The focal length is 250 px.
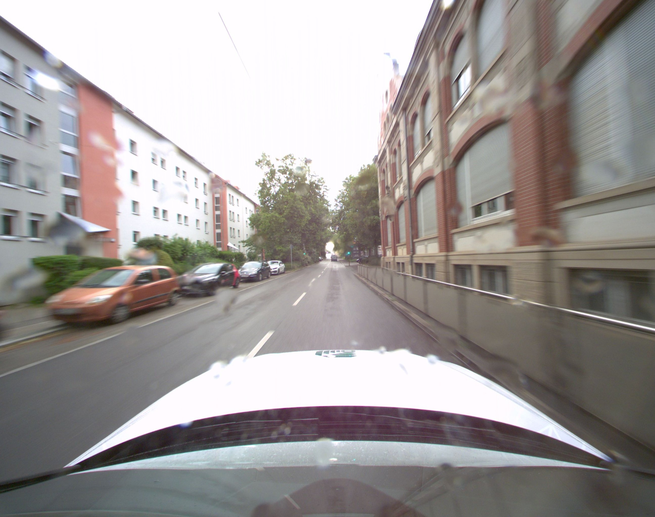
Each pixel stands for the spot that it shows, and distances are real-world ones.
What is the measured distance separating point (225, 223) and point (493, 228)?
115 ft

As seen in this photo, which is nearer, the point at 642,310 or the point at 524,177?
the point at 642,310

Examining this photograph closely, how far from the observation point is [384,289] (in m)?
10.7

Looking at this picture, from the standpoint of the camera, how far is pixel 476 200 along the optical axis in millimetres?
8048

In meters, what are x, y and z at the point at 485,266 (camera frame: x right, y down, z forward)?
(4.65, 0.28, 7.43)

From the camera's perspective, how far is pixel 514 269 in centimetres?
575

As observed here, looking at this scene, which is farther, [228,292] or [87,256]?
[87,256]

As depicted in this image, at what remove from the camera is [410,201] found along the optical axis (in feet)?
45.5

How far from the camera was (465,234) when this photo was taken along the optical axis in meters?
8.41

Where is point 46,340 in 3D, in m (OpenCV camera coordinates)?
(-6.36, 1.84, 5.45)

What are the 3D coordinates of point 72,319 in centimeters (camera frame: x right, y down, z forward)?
(-637, 152, 602)

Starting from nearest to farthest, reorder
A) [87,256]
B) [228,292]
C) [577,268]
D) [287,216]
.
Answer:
[577,268], [228,292], [87,256], [287,216]

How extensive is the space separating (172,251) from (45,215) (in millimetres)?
7067

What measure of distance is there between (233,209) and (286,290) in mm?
33474

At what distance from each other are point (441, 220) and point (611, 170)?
18.7ft

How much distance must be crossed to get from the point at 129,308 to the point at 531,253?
1035cm

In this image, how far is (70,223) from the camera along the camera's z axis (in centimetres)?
1714

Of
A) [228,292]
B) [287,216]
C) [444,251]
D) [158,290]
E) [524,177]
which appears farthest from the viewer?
[287,216]

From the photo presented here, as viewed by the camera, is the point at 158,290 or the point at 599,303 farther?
the point at 158,290

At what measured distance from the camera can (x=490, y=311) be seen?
11.3 ft

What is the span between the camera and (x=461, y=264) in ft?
28.9

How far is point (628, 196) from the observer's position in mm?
3746

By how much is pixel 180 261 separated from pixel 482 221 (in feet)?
74.1
